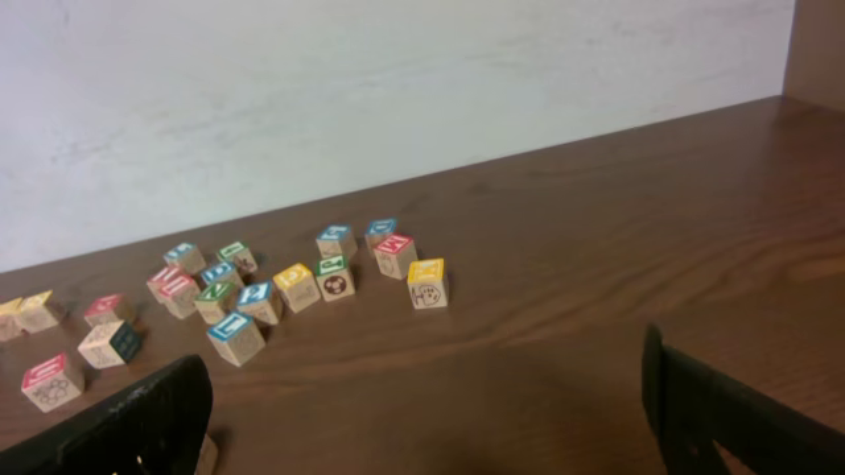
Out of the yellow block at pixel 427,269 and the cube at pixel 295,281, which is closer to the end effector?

The yellow block.

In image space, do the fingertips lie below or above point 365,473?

Above.

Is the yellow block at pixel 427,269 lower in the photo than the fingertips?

No.

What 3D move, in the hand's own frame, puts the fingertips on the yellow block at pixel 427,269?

0.6 cm right, 10.9 cm down and 25.2 cm forward.

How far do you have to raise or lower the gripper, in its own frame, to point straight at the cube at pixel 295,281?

13.2 cm down.

